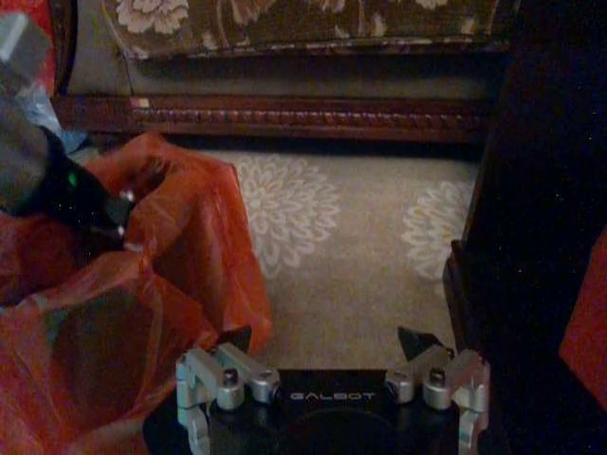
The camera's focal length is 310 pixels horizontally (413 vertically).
In this picture, how far from the camera is the point at (x=133, y=382)? (Unit: m) Tell me briefly. The depth of the point at (x=133, y=382) is 0.295 metres.
What's the range from the camera to the point at (x=427, y=115)? (Unit: m) Use a full sentence. Relative to the camera, the point at (x=427, y=115) sits at a depth of 0.816 metres.
Which is at a greater distance from the camera, the point at (x=515, y=389) or the point at (x=369, y=157)? Use a full sentence. As for the point at (x=515, y=389) and the point at (x=369, y=157), the farther away is the point at (x=369, y=157).
How far do you reckon the point at (x=214, y=144) is from the point at (x=377, y=176)? (Unit: m) Use a full sentence. A string stretched from the point at (x=214, y=144) to the point at (x=377, y=176) would measure 0.549 metres.
what is distance between the point at (x=369, y=157) and the point at (x=427, y=115)
(Unit: m) Reply in plain English. Straight-line distance, the point at (x=369, y=157) to the point at (x=427, y=115): 0.204 metres.
Estimate the distance between the camera and the point at (x=134, y=95). (Unit: m) Use a full sentence. The photo places the point at (x=134, y=95) at a depth of 0.904 metres.
Depth check: which is nearer the camera, the point at (x=377, y=176) or the point at (x=214, y=144)? Use a full sentence. When the point at (x=377, y=176) and the point at (x=214, y=144) are compared by distance to the camera, the closer is the point at (x=377, y=176).
The point at (x=515, y=389) to the point at (x=134, y=95), how far? (Unit: m) Use a full sentence. A string stretched from the point at (x=515, y=389) to the point at (x=134, y=95) would measure 1.034 metres.
